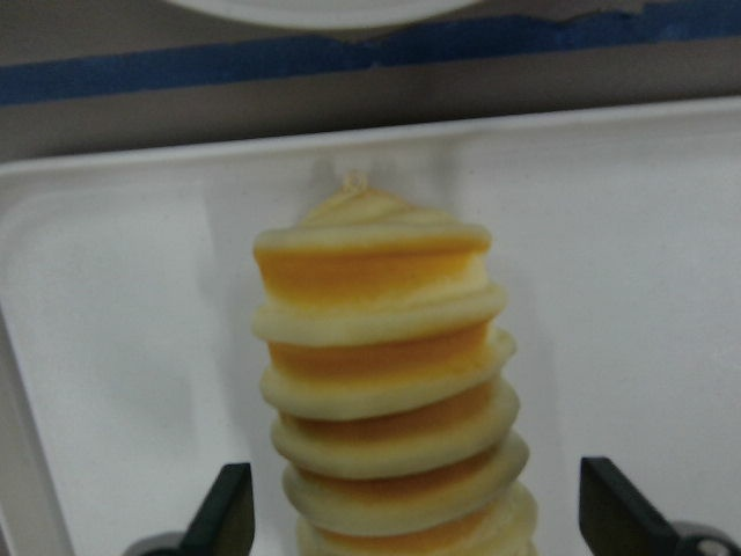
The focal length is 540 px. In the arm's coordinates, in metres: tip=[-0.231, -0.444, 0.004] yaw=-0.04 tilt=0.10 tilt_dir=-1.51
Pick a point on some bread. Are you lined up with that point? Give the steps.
Bread: pixel (389, 382)
Spot straight below the gripper: (412, 471)
Offset right in the picture ~ -0.008 m
Offset up in the picture ~ 0.043 m
Picture right, in the arm's axes = (cos(yaw), sin(yaw)) = (cos(-0.04), sin(-0.04)) = (0.999, -0.040)
Picture up, in the arm's axes = (-sin(yaw), cos(yaw)) = (0.040, 0.999)
Move = offset right * picture right + offset up * picture up = -0.008 * (0.999, -0.040) + 0.043 * (0.040, 0.999) = (-0.006, 0.043) m
Goal = tip + move = (-0.231, -0.444) + (-0.006, 0.043) = (-0.237, -0.401) m
Distance to move = sqrt((-0.006)**2 + 0.043**2) = 0.043 m
Lined up (within 0.02 m)? 0.043 >= 0.02, so no
